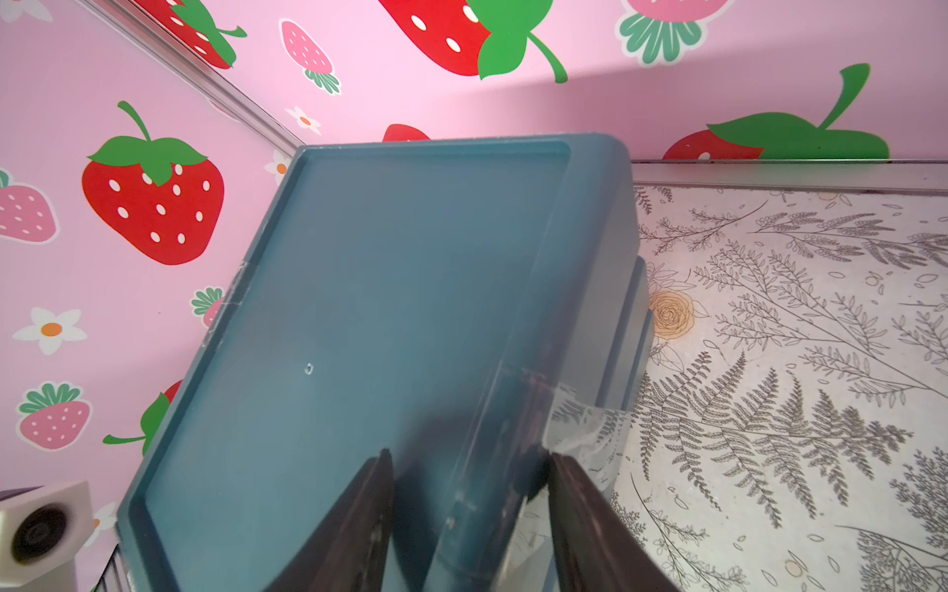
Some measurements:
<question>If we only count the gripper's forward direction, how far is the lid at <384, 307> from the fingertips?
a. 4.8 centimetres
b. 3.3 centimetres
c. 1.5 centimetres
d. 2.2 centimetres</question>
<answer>a</answer>
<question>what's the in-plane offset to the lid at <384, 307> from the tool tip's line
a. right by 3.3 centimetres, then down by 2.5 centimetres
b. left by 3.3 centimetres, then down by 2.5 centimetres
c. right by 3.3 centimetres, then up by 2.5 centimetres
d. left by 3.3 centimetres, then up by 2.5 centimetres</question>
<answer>d</answer>
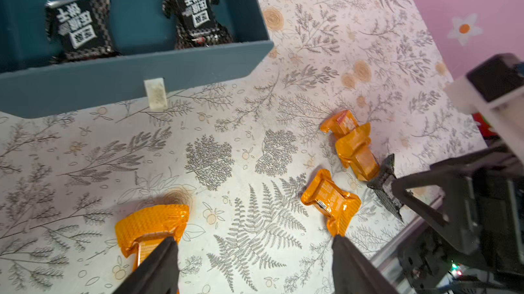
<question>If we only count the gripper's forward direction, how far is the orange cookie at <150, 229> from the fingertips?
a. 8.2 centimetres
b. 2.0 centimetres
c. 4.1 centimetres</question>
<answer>a</answer>
